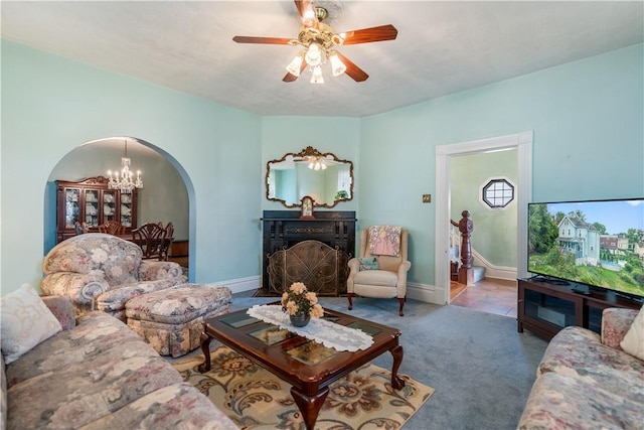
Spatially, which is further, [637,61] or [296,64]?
[637,61]

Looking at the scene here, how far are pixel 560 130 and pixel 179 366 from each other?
4207 mm

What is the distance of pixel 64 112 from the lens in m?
3.12

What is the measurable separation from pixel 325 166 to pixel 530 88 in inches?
111

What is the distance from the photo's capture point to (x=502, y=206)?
18.9 ft

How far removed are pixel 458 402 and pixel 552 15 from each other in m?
2.92

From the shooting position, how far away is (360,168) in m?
4.94

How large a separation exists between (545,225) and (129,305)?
3.86m

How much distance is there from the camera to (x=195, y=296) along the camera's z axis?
2.67 meters

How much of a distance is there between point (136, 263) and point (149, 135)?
5.10 ft

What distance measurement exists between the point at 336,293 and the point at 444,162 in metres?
2.37

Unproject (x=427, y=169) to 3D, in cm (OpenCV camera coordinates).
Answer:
(146, -63, 423)

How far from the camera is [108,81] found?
3379 mm

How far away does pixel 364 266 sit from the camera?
13.6ft

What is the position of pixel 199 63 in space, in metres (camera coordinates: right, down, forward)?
(-1.28, -1.58, 3.19)

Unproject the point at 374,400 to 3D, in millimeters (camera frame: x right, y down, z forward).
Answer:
(331, 1162, 1903)

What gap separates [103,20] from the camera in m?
2.49

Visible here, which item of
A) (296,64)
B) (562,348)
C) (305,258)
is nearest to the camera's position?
(562,348)

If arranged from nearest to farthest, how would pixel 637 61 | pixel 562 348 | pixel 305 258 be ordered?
pixel 562 348
pixel 637 61
pixel 305 258

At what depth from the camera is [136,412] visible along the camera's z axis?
1.17 meters

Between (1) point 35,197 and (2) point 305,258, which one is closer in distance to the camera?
(1) point 35,197

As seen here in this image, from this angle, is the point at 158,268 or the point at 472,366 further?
the point at 158,268

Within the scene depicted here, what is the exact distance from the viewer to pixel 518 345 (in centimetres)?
276
